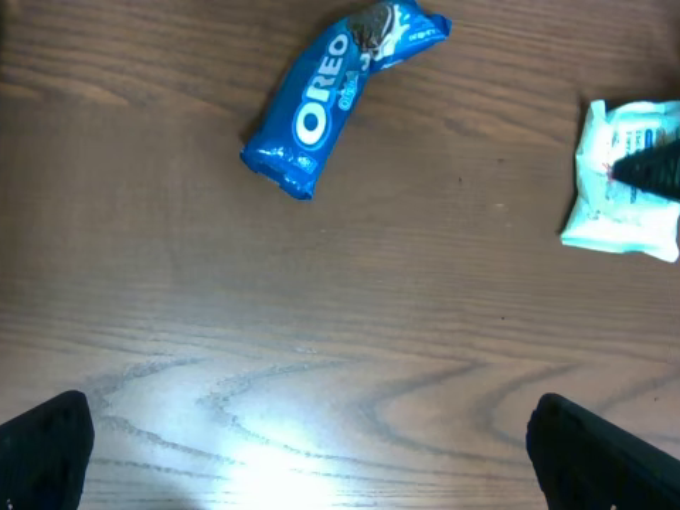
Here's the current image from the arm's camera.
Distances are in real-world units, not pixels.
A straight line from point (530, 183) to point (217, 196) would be 0.254 m long.
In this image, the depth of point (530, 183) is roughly 0.390 m.
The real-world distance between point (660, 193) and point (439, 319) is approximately 0.185 m.
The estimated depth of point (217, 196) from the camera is 0.338 m.
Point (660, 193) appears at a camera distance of 0.352 m.
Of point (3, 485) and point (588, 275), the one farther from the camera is point (588, 275).
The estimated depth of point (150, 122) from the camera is 0.328 m.
